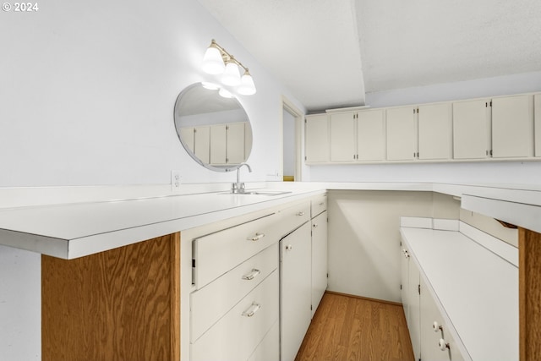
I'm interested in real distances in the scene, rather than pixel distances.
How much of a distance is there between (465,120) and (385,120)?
923 millimetres

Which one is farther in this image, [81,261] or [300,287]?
[300,287]

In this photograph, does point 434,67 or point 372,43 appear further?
point 434,67

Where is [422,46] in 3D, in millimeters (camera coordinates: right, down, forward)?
(1580, -1391, 2523)

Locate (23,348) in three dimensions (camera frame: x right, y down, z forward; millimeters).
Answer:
(-750, 510, 735)

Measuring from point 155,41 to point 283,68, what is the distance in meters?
1.51

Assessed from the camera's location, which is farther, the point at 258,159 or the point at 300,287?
the point at 258,159

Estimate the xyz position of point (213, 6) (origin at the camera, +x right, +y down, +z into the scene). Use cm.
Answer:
(-38, -115, 160)

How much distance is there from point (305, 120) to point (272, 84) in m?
1.27

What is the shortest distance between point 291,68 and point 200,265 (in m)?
2.30

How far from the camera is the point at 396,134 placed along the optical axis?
3.37m

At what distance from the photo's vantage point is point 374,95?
3.81 m

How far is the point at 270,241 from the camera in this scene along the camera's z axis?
3.65 feet

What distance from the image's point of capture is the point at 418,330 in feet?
4.36

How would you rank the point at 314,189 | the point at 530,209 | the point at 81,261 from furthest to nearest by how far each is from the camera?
1. the point at 314,189
2. the point at 81,261
3. the point at 530,209

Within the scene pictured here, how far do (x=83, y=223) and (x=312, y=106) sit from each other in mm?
3638

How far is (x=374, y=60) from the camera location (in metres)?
2.82

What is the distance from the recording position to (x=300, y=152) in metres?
3.79

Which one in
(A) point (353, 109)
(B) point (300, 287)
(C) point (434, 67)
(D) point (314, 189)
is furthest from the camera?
(A) point (353, 109)

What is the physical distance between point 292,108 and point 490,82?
2.65m

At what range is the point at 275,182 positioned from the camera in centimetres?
242

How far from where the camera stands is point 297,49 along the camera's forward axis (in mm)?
2104

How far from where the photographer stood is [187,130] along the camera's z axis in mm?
1429
